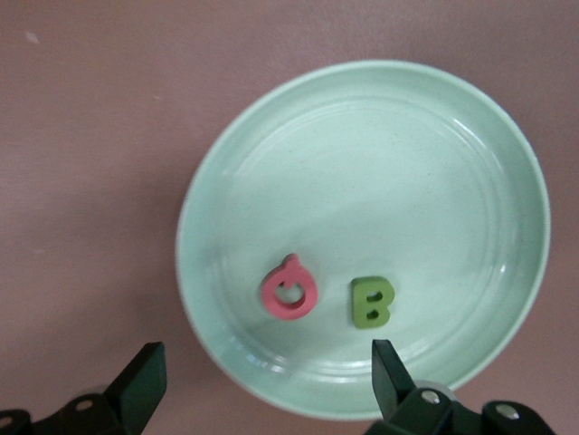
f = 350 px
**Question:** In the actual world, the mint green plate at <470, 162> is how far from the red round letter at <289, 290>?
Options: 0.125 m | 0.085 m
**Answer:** 0.125 m

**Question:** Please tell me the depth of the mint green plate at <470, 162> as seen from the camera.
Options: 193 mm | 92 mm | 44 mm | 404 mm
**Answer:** 193 mm

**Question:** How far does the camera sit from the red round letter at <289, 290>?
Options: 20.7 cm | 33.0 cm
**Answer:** 20.7 cm

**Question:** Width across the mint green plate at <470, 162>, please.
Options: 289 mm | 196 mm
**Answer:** 196 mm

